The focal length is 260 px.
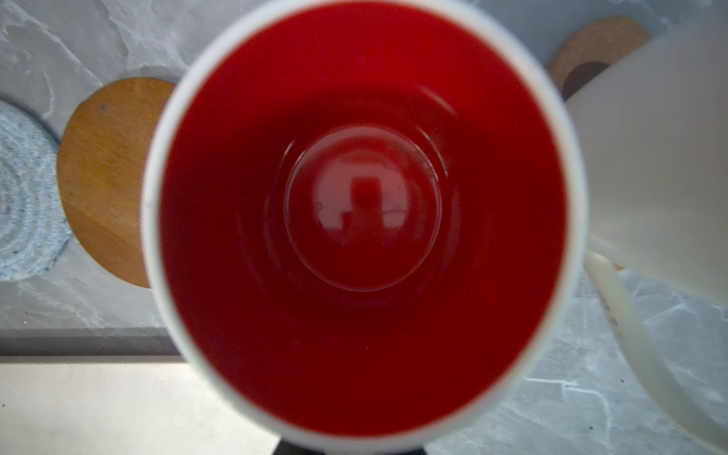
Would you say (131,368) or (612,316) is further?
(131,368)

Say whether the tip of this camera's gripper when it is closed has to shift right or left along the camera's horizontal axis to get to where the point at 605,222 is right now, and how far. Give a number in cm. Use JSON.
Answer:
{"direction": "right", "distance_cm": 8.0}

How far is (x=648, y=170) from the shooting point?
0.207ft

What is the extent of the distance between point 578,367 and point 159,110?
27.6cm

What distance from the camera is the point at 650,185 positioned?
0.06 m

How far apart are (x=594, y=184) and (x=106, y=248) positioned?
0.23 meters

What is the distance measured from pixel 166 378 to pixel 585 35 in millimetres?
301

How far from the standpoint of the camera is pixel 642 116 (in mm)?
65

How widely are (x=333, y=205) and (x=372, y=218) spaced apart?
2.0 centimetres

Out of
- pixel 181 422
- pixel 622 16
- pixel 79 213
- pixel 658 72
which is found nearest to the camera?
pixel 658 72

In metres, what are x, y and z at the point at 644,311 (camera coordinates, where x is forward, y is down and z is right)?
(0.148, 0.049, 0.167)

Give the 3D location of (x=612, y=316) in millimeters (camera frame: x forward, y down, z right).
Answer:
(97, 34, 98)

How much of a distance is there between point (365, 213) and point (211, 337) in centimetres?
8.1

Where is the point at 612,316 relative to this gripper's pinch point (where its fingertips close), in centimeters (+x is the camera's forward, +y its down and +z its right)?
(0.3, -1.6, 9.9)

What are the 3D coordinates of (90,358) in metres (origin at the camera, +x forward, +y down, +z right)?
(0.162, 0.082, -0.168)

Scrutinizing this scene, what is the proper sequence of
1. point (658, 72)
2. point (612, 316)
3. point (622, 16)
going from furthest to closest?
1. point (622, 16)
2. point (612, 316)
3. point (658, 72)

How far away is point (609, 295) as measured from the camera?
4.00 inches

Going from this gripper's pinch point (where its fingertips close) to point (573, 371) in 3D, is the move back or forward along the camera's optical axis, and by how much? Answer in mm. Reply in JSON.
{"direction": "forward", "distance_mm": 60}

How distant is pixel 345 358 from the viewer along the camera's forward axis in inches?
3.01

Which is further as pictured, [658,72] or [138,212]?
[138,212]

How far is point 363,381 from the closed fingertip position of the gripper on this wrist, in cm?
2.9

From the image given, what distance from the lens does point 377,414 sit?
0.06m

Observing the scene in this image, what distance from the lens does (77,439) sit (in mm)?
175

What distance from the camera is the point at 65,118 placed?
0.15 meters

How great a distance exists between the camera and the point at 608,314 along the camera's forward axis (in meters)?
0.10
